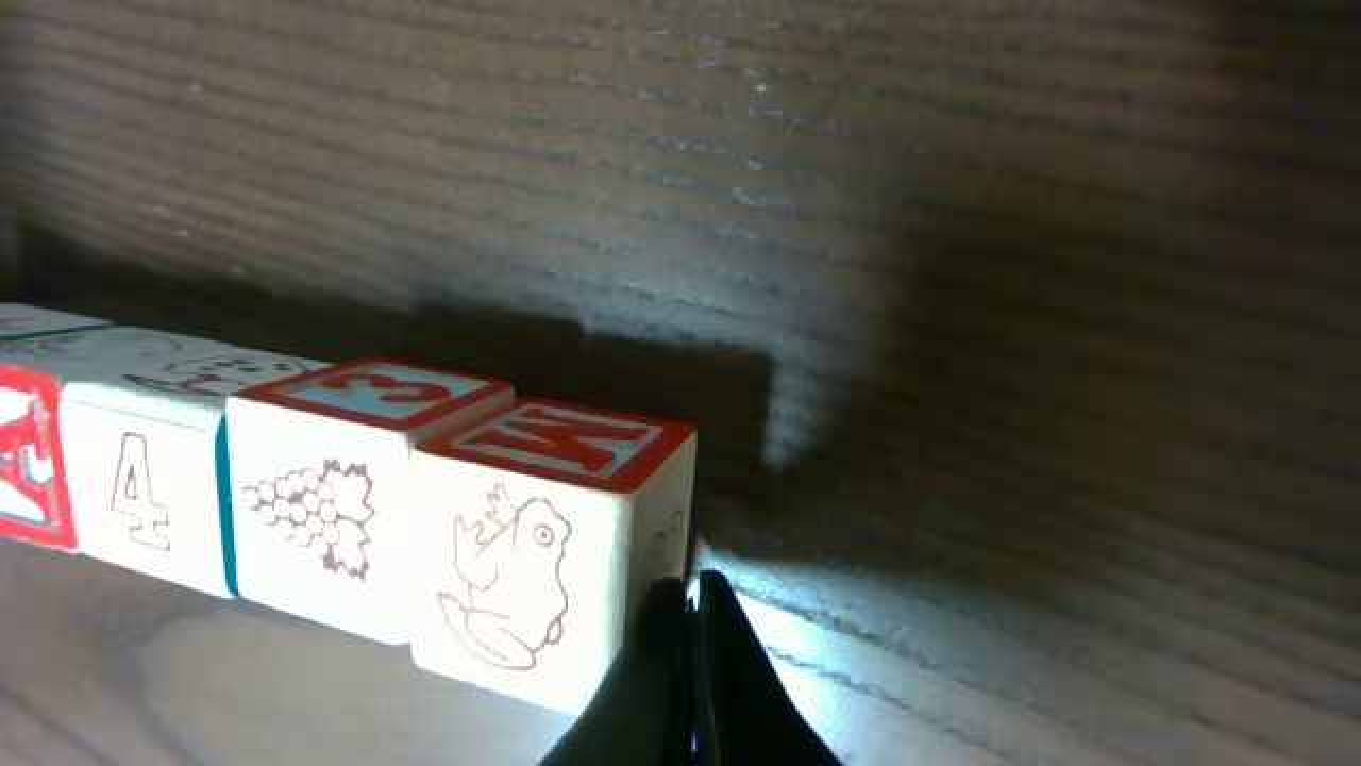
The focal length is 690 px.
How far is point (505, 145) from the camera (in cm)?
10.4
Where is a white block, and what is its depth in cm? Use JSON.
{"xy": [549, 528], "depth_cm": 7.9}
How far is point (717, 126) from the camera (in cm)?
9.5
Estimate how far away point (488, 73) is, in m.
0.10
